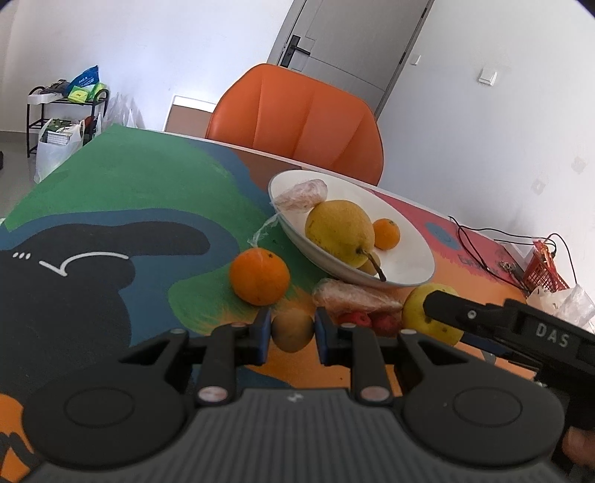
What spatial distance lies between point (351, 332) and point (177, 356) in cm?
6.4

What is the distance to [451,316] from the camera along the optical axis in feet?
0.457

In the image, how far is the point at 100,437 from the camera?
3.6cm

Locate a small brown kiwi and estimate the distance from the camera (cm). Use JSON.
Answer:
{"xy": [293, 331], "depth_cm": 12.6}

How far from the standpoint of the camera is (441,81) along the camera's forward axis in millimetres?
1201

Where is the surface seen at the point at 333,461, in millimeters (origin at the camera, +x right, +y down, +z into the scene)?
(7, 39, 39)

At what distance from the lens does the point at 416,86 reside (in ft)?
4.645

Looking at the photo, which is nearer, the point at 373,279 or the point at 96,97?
the point at 373,279

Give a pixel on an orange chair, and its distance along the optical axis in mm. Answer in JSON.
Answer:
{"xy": [297, 123], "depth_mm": 693}

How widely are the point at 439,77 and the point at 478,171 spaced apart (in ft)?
2.308

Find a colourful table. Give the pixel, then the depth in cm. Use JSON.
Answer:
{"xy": [111, 193], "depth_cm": 23.0}

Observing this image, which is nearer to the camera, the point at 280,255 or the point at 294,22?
the point at 280,255

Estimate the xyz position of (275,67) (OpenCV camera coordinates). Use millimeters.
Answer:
(-51, -485, 625)

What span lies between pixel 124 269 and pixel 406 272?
10.47 inches

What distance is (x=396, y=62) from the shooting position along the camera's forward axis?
1.549 metres

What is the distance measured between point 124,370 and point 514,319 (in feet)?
0.556

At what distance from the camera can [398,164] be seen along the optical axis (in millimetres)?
1534

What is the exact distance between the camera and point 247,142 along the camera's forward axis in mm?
657

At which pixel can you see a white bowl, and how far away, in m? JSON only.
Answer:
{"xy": [413, 256], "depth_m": 0.307}

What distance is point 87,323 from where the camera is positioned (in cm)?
13.0

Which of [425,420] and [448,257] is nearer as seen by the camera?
[425,420]

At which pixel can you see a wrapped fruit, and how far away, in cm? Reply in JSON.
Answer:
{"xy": [353, 297], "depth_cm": 20.5}
